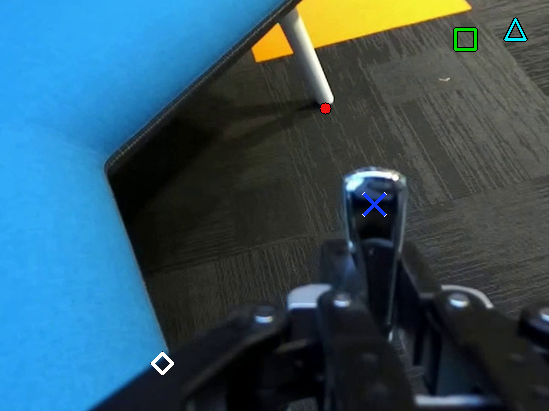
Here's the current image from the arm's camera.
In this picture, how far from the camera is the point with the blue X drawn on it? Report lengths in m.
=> Around 0.15 metres.
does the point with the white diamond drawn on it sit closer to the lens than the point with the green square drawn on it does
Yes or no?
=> Yes.
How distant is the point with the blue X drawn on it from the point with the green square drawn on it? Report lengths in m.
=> They're about 1.41 metres apart.
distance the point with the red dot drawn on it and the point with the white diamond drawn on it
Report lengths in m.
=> I'd say 1.26 metres.
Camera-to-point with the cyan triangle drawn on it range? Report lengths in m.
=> The depth is 1.42 metres.
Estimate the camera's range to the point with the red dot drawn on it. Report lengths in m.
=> I'd estimate 1.32 metres.
